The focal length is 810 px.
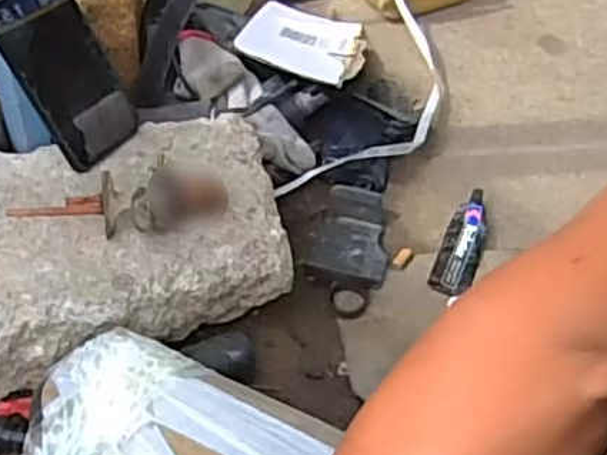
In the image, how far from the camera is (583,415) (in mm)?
335

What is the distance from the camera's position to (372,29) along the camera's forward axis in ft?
3.47

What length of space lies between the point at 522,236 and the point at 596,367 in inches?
19.56

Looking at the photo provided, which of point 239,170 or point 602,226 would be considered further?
point 239,170

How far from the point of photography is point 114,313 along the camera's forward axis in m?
0.63

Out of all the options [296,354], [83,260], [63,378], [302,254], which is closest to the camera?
[63,378]

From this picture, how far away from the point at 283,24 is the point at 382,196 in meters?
0.26

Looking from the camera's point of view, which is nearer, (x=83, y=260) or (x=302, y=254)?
(x=83, y=260)

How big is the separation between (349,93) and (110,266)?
16.19 inches

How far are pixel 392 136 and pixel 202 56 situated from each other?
22.8cm

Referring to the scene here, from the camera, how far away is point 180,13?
0.89 metres

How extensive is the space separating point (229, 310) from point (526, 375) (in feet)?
1.29

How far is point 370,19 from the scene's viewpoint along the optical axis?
3.543ft

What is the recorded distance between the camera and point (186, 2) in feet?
2.96

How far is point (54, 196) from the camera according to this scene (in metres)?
0.69

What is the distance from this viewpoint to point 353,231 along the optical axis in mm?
813

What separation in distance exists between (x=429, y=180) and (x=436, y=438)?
1.846 ft

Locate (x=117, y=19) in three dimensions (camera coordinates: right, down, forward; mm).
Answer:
(-188, -211, 805)

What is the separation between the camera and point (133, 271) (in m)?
0.64

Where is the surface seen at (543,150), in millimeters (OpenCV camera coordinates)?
(261, -84, 911)

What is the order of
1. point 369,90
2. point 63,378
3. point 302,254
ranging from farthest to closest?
1. point 369,90
2. point 302,254
3. point 63,378

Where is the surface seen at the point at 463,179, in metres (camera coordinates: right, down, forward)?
(0.170, -0.052, 0.881)
